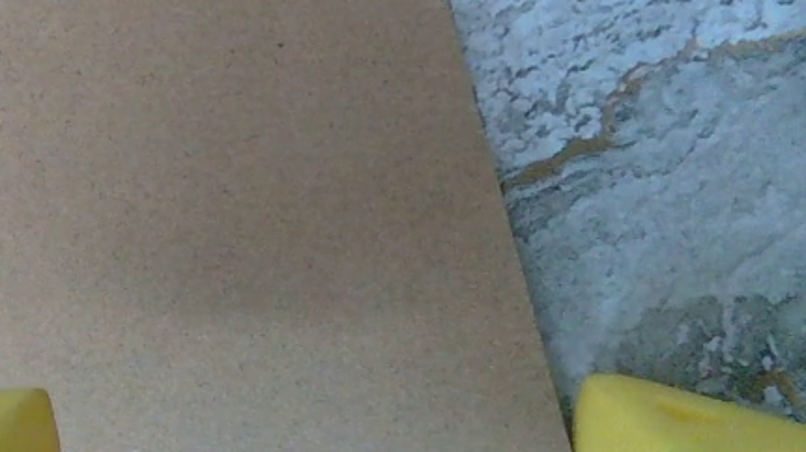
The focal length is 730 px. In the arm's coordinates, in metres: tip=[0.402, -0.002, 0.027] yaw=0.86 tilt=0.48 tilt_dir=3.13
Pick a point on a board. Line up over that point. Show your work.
Board: at (79, 66)
Spot straight below the gripper: (339, 380)
Offset right in the image ≈ -0.039 m
Offset up in the image ≈ 0.045 m
Image right, in the arm's axes = (cos(yaw), sin(yaw)) = (cos(0.86), sin(0.86)) = (0.652, 0.758)
Image up, in the arm's axes = (-sin(yaw), cos(yaw)) = (-0.758, 0.652)
Move = offset right × image right + offset up × image up = -0.039 × (0.652, 0.758) + 0.045 × (-0.758, 0.652) = (-0.060, 0.000) m
Goal = tip + move = (0.402, -0.002) + (-0.060, 0.000) = (0.342, -0.002) m
Length of the move = √((-0.060)² + 0.000²) = 0.060 m
Already lined up (within 0.02 m)? 0.060 ≥ 0.02, so no
